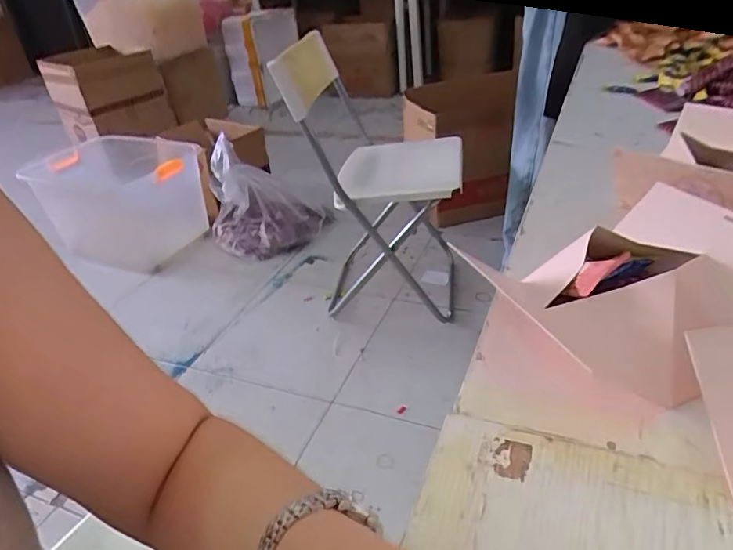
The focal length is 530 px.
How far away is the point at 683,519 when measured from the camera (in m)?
0.265

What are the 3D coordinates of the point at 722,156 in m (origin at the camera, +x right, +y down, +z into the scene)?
(0.331, -0.110, 0.493)

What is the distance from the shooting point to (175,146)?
2.040m

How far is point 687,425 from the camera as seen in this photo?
0.308 metres

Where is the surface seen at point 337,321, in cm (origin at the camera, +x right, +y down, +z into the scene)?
(-8.4, 13.7, 156.1)

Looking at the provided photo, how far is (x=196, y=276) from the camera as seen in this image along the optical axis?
192.5cm

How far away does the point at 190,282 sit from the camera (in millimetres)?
1917

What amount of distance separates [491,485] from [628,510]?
0.069 meters

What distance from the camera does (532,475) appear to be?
0.295 meters

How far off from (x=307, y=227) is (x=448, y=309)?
25.62 inches

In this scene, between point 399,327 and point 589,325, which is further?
point 399,327

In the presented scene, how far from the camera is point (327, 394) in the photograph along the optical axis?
4.646 ft

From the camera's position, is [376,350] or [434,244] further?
[434,244]

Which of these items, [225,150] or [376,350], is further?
[225,150]

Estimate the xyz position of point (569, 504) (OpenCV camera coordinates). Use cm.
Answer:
(10.5, 11.9, 27.4)

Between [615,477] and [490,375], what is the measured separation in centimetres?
10.2

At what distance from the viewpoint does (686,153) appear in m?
0.501

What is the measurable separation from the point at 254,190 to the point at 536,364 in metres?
1.718

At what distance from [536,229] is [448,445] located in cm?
33.0

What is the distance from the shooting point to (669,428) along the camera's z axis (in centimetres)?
30.9

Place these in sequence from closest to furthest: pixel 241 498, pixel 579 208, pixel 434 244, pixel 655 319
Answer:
1. pixel 241 498
2. pixel 655 319
3. pixel 579 208
4. pixel 434 244

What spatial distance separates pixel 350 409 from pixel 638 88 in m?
0.950

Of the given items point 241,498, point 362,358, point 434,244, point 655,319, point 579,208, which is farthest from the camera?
point 434,244
